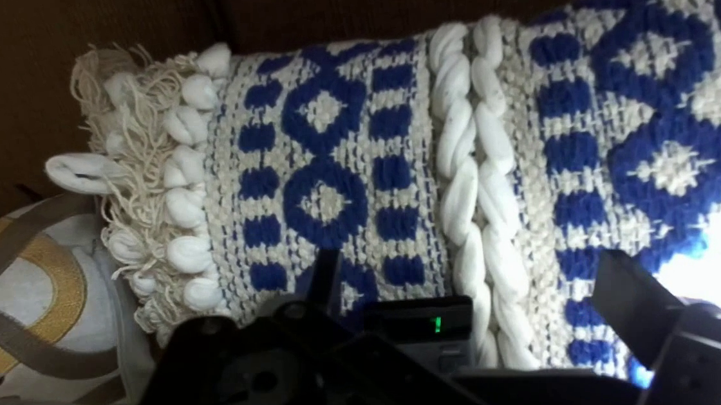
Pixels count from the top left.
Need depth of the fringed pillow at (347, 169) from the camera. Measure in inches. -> About 8.2 inches.
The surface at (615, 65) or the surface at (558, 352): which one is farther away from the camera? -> It's the surface at (558, 352).
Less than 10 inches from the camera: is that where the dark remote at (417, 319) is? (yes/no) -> Yes
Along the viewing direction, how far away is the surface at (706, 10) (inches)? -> Estimated at 6.5 inches.
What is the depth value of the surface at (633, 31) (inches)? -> 6.9 inches from the camera.
